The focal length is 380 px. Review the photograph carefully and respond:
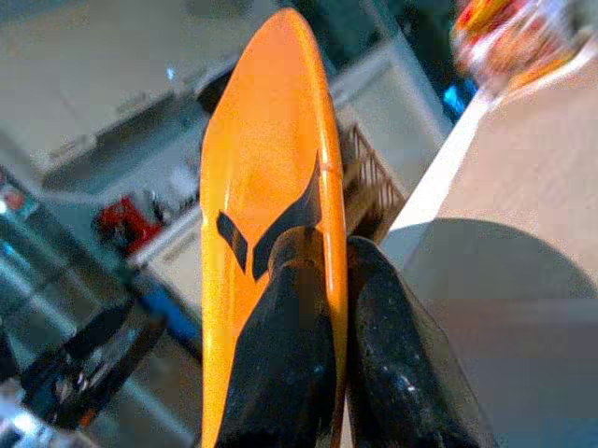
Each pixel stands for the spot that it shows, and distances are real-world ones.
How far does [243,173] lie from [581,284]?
6.57 inches

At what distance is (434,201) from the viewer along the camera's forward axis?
0.337 m

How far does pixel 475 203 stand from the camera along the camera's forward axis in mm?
284

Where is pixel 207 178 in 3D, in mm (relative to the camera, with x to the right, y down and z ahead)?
(-58, -26, 241)

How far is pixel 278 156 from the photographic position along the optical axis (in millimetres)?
154

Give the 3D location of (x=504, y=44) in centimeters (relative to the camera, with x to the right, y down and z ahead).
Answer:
(24.1, -20.6, 44.3)

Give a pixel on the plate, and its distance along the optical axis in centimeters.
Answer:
(267, 178), 16.8 centimeters

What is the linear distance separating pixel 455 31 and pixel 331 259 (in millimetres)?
506

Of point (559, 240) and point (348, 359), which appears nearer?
point (348, 359)

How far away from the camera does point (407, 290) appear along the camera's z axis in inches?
2.72

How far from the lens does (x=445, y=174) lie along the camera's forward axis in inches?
14.72

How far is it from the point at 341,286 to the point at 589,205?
0.196 metres

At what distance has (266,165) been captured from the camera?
0.168 meters

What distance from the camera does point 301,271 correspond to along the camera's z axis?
0.070 m

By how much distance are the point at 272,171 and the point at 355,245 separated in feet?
0.281

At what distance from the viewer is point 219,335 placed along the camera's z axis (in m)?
0.221

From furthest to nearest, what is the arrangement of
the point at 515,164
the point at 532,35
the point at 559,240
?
the point at 532,35
the point at 515,164
the point at 559,240

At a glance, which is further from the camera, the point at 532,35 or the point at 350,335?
the point at 532,35
